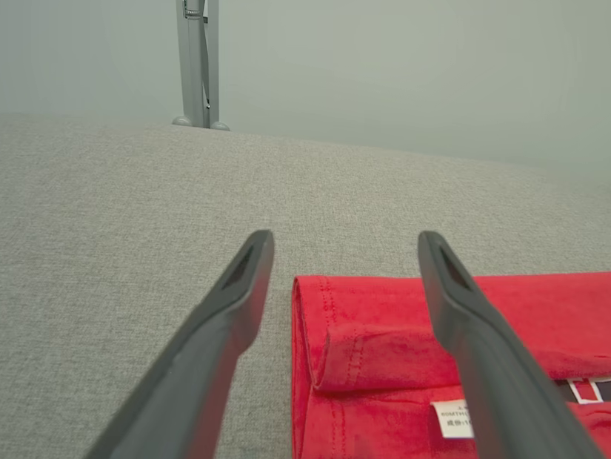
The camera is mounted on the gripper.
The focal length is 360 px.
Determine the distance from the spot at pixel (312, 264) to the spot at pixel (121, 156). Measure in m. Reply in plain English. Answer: Measured point to point, the spot at pixel (312, 264) and the spot at pixel (121, 156) are 0.207 m apart.
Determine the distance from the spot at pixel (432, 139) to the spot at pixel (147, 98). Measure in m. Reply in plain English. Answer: Measured point to point, the spot at pixel (432, 139) and the spot at pixel (147, 98) are 0.540 m apart.
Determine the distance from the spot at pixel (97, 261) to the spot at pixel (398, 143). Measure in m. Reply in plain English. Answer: Measured point to point, the spot at pixel (97, 261) and the spot at pixel (398, 143) are 0.613 m apart.
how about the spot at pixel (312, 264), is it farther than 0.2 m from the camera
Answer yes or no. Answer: yes
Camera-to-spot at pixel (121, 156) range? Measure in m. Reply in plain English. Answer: From where the picture was taken, the spot at pixel (121, 156) is about 0.324 m away.
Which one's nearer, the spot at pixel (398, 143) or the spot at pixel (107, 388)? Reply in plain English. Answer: Looking at the spot at pixel (398, 143) and the spot at pixel (107, 388), what sits nearer the lens is the spot at pixel (107, 388).
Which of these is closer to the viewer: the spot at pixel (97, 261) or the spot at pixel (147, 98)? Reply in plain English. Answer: In the comparison between the spot at pixel (97, 261) and the spot at pixel (147, 98), the closer to the camera is the spot at pixel (97, 261).
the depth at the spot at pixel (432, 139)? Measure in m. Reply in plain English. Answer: The spot at pixel (432, 139) is at a depth of 0.707 m.
